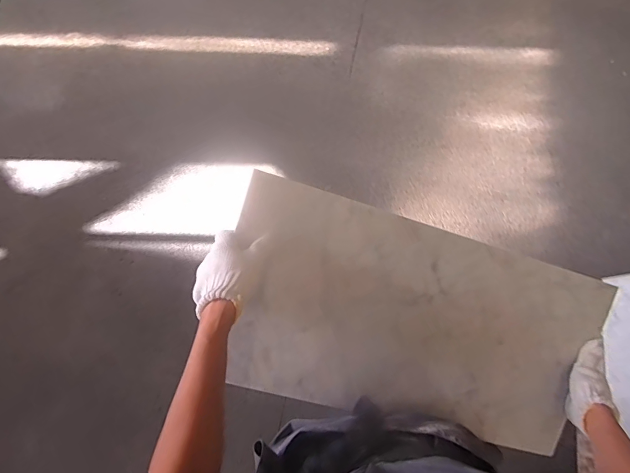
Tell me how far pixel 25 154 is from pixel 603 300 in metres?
1.923

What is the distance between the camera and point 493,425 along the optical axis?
2.124ft

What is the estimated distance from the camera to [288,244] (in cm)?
53.4

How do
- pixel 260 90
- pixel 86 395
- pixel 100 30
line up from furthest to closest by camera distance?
pixel 100 30, pixel 260 90, pixel 86 395

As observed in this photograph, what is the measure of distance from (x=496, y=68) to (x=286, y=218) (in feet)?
5.292

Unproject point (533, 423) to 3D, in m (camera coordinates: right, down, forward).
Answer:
(0.360, 0.308, 0.654)

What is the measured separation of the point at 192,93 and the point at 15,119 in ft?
2.402

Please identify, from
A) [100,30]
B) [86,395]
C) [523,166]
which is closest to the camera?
[86,395]

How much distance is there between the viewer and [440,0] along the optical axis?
70.90 inches

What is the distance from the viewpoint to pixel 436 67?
5.610 feet

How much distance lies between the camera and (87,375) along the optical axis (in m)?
1.413

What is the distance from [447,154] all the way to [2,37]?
213.2 cm

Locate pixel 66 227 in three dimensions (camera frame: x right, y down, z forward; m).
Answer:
(-0.926, -0.034, 1.444)

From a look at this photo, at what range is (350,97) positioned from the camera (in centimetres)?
185.9

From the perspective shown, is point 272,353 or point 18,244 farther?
point 18,244

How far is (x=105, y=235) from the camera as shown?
1456 millimetres

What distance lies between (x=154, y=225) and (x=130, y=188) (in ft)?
0.595

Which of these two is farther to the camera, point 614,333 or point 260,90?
point 260,90

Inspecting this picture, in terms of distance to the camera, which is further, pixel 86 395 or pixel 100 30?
pixel 100 30

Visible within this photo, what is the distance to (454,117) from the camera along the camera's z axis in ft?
5.628

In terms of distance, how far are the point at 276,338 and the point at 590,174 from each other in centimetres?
157.2

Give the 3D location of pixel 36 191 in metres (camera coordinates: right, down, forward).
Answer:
(-1.071, -0.172, 1.485)

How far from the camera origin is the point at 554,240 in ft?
5.335
